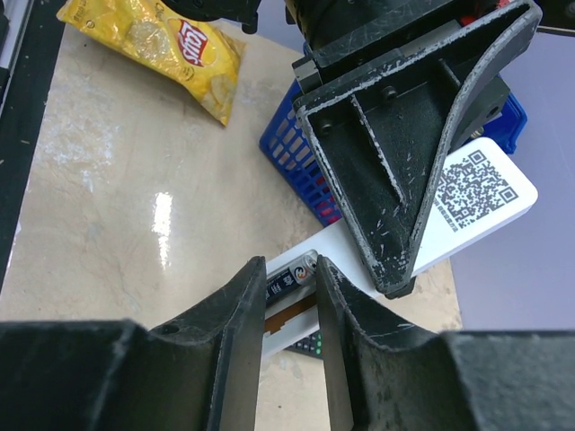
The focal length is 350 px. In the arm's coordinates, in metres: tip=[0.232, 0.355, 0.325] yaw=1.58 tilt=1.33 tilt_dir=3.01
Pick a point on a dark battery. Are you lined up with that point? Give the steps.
Dark battery: pixel (294, 277)
Spot straight below the gripper: (288, 264)
Offset right in the image ≈ 0.003 m
Offset up in the image ≈ -0.005 m
Image right, in the arm's axes = (cos(yaw), sin(yaw)) = (cos(1.58), sin(1.58)) = (-0.009, 1.000)
Image up, in the arm's axes = (-sin(yaw), cos(yaw)) = (-1.000, -0.009)
Move = offset right · image right + offset up · image up = 0.003 · (-0.009, 1.000) + (-0.005) · (-1.000, -0.009) = (0.005, 0.003) m
Target = tip + move = (0.232, 0.355) + (0.005, 0.003) = (0.237, 0.358) m
Distance to move = √(0.005² + 0.003²) = 0.006 m
Lined up (within 0.02 m)? 0.006 < 0.02, so yes
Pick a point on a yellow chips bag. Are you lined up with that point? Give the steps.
Yellow chips bag: pixel (171, 45)
Spot straight below the gripper: (288, 264)
Offset right in the image ≈ -0.045 m
Offset up in the image ≈ 0.350 m
Image right, in the arm's axes = (cos(yaw), sin(yaw)) = (cos(1.58), sin(1.58)) = (-0.009, 1.000)
Image up, in the arm's axes = (-sin(yaw), cos(yaw)) = (-1.000, -0.009)
Move = offset right · image right + offset up · image up = -0.045 · (-0.009, 1.000) + 0.350 · (-1.000, -0.009) = (-0.350, -0.048) m
Target = tip + move = (0.232, 0.355) + (-0.350, -0.048) = (-0.118, 0.307) m
Distance to move = √((-0.350)² + (-0.048)²) = 0.353 m
Lined up (within 0.02 m)? 0.353 ≥ 0.02, so no
